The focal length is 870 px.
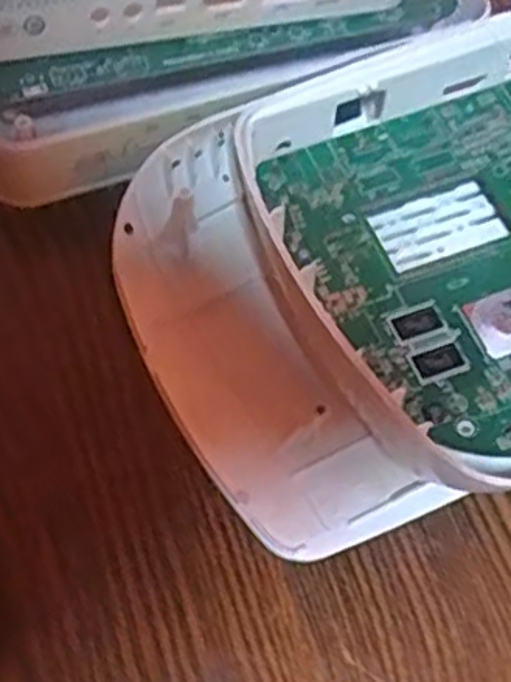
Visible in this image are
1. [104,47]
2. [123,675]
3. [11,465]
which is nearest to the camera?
[123,675]

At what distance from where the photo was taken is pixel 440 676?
0.228 metres

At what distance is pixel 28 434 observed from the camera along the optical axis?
0.797ft

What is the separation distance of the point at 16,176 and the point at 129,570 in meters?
0.119

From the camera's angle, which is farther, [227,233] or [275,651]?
[227,233]

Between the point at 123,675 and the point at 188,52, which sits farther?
the point at 188,52

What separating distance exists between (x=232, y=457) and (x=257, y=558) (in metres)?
0.029

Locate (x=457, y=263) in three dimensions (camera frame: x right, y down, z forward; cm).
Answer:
(5.7, -2.1, 26.2)

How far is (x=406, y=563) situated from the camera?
0.241 meters

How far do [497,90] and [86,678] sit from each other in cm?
21.5

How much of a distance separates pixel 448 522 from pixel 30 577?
117 mm

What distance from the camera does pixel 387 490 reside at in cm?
24.7

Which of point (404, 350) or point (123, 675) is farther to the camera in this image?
point (404, 350)

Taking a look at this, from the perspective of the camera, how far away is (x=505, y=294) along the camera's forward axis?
25.5 cm

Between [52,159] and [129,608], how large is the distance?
5.15 inches

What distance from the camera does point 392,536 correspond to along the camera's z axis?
24.3 cm

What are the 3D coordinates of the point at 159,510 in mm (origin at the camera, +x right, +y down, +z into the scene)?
(-27, 47, 238)

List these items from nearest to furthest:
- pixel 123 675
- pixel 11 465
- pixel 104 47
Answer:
pixel 123 675, pixel 11 465, pixel 104 47

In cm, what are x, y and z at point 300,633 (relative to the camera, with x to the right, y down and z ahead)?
(1.2, 7.8, 22.7)

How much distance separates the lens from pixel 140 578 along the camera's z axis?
22.8 centimetres

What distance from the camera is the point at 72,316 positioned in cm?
26.1

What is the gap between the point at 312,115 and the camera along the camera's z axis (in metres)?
0.273

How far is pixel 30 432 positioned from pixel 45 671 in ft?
0.222
